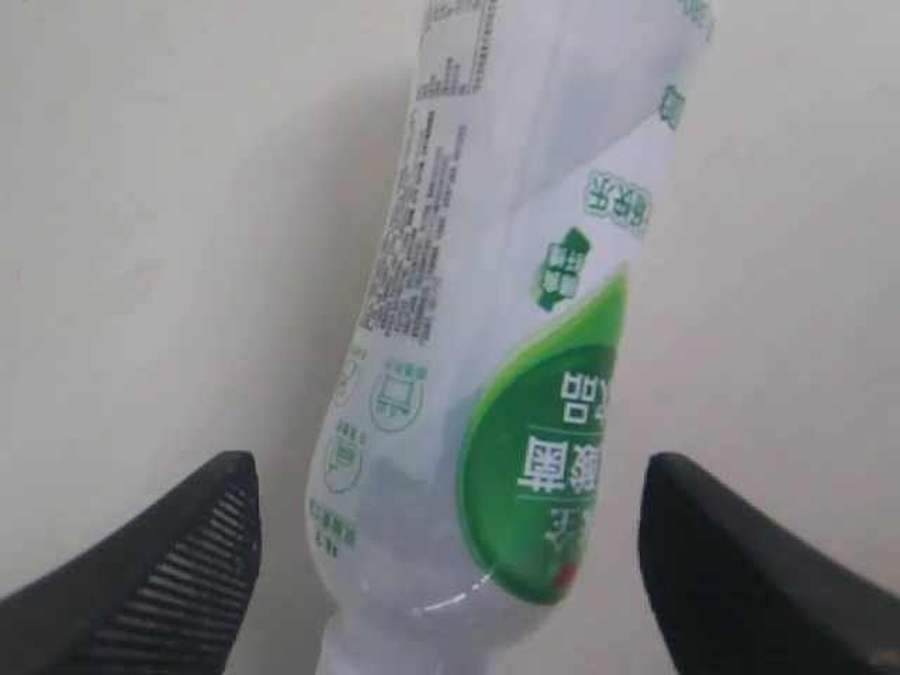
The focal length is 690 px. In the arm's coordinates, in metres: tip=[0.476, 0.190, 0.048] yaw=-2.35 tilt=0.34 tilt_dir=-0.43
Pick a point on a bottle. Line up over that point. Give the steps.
Bottle: at (492, 353)
Where the gripper would land: (459, 494)
Error right in the picture ≈ 0.005 m
Error up in the picture ≈ 0.025 m
Picture right, in the arm's axes = (cos(yaw), sin(yaw)) = (cos(-2.35), sin(-2.35)) = (-0.703, -0.711)
Picture up, in the arm's axes = (-sin(yaw), cos(yaw)) = (0.711, -0.703)
Move = error right × picture right + error up × picture up = 0.005 × (-0.703, -0.711) + 0.025 × (0.711, -0.703) = (0.014, -0.021) m
Target = tip + move = (0.476, 0.190) + (0.014, -0.021) = (0.490, 0.169) m
Length of the move = √(0.014² + (-0.021)²) = 0.025 m
Lined up before moving (within 0.02 m)? 0.025 ≥ 0.02, so no
